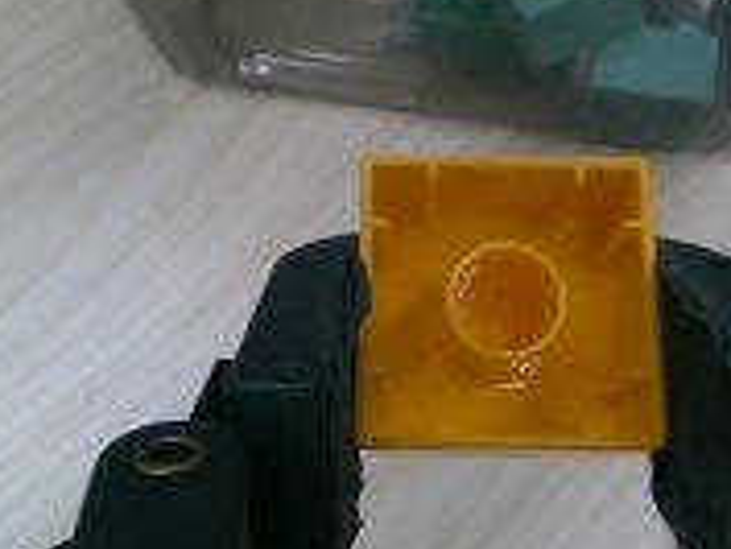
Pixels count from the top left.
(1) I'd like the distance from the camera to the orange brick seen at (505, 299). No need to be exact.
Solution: 11 cm
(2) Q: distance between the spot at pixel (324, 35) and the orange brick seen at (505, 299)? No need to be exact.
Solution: 14 cm
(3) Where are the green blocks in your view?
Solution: The green blocks are in the clear plastic container.
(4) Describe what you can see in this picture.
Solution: A black gripper holds a square yellow-orange plastic block with a round tube inside it, above a pale wood-grain surface, with a clear container of green blocks behind.
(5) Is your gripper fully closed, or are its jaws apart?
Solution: Jaws apart, around a block
